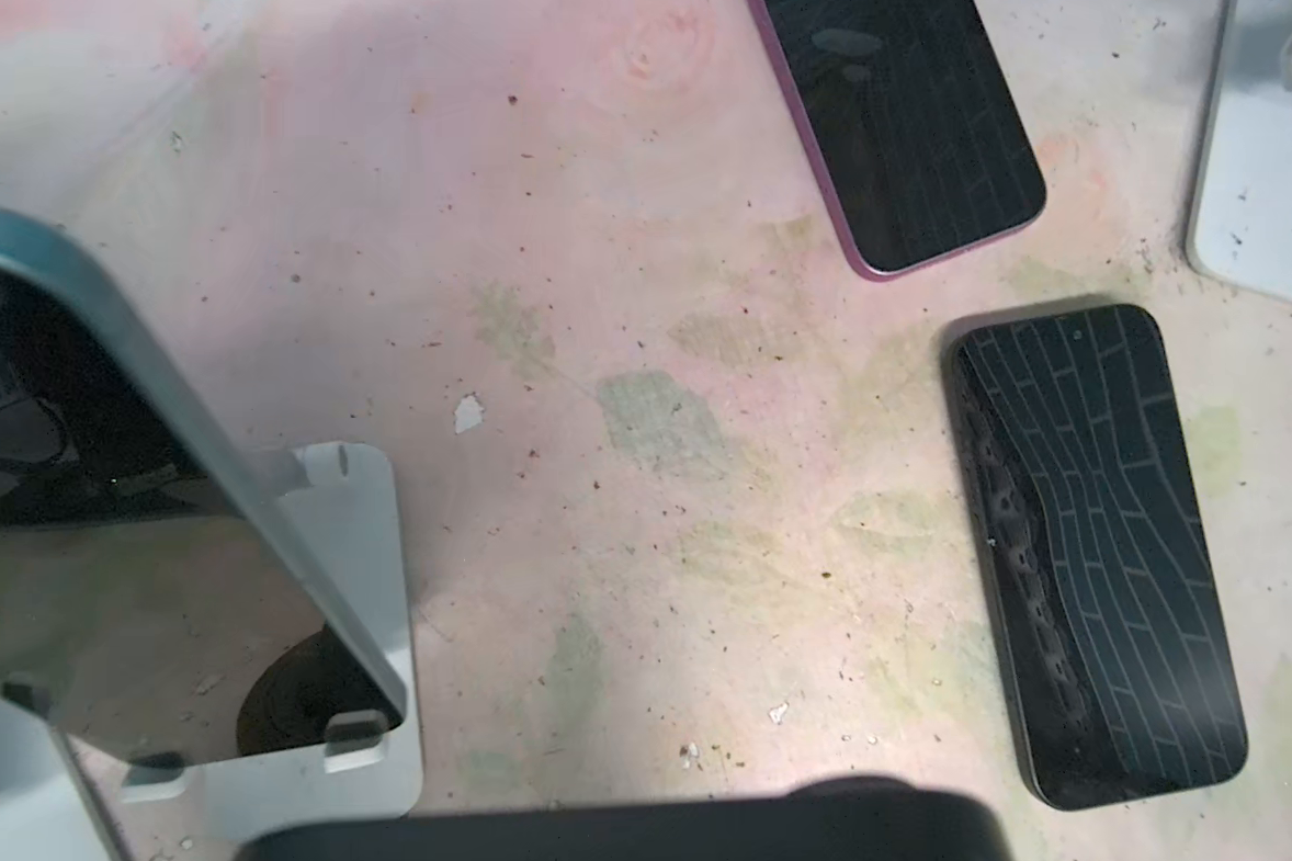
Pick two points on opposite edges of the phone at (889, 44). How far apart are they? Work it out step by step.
Physical size ≈ 7.4 cm
Edge pixels: (783, 85), (976, 11)
Apparent size = √((976 − 783)² + (85 − 11)²) = 207 px
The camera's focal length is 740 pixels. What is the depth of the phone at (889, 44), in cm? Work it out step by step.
Distance from the camera = focal length × physical size / apparent size = 740 × 7.4 / 207 = 26.5 cm
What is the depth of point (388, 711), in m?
0.184
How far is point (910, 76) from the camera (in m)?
0.256
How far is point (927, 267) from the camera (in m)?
0.257
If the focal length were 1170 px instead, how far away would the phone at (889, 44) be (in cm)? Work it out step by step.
Distance from the camera = focal length × physical size / apparent size = 1170 × 7.4 / 207 = 41.8 cm
